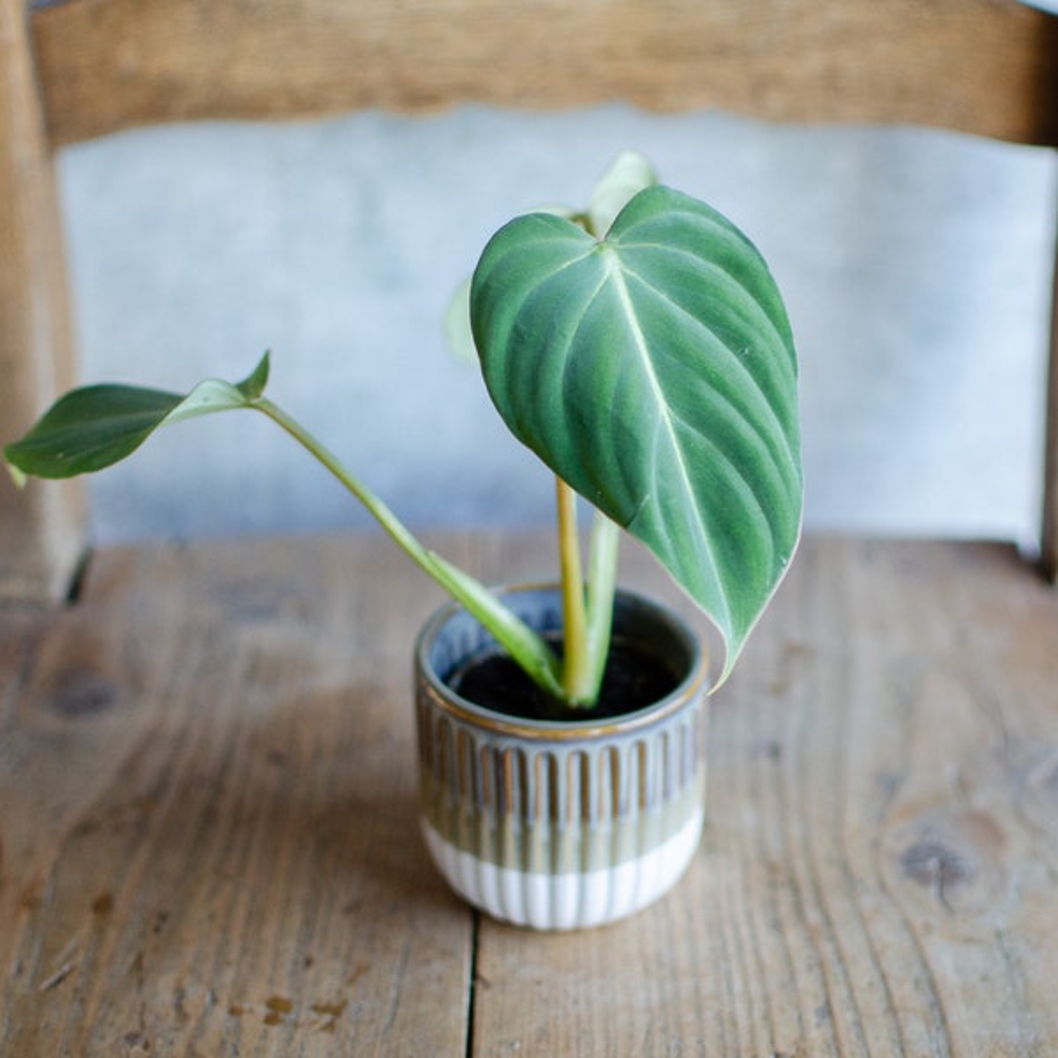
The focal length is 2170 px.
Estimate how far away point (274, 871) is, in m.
0.679
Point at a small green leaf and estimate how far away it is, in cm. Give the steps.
Position in the image: (655, 388)
Edge pixels: (552, 216), (771, 593)
Size in pixels = √((771 − 552)² + (593 − 216)²) = 436 px
Physical size ≈ 10.5 cm
Distance = focal length × physical size ÷ size in pixels = 2170 × 10.5 ÷ 436 = 52.3 cm
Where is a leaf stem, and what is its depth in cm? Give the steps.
Position in the image: (434, 563)
Edge pixels: (251, 397), (561, 686)
Size in pixels = √((561 − 251)² + (686 − 397)²) = 424 px
Physical size ≈ 12.2 cm
Distance = focal length × physical size ÷ size in pixels = 2170 × 12.2 ÷ 424 = 62.4 cm
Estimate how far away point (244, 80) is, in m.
0.788
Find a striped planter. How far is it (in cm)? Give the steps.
Position in the image: (561, 778)
Edge pixels: (452, 605), (628, 912)
Size in pixels = √((628 − 452)² + (912 − 605)²) = 354 px
Physical size ≈ 10.2 cm
Distance = focal length × physical size ÷ size in pixels = 2170 × 10.2 ÷ 354 = 62.5 cm
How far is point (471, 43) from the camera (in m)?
0.786
